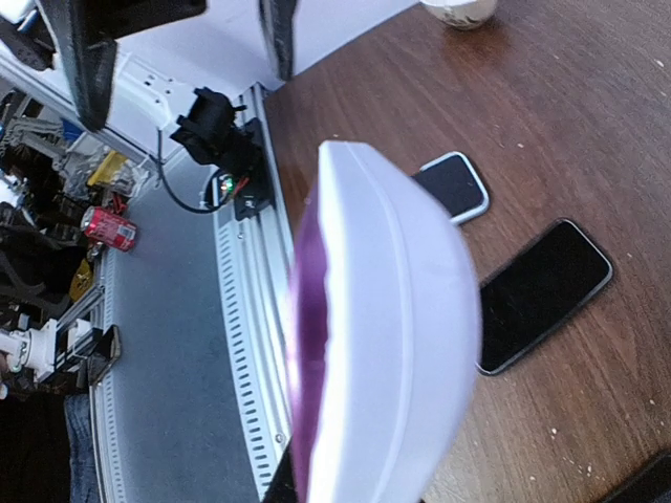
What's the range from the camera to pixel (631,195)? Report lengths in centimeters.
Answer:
25.8 cm
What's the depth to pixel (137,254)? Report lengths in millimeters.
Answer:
635 mm
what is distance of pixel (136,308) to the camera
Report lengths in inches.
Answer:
22.5 in
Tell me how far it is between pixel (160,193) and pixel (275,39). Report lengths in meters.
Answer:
0.663 m
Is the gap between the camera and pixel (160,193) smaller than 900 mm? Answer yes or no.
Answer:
Yes
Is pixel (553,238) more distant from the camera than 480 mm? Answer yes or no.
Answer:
No
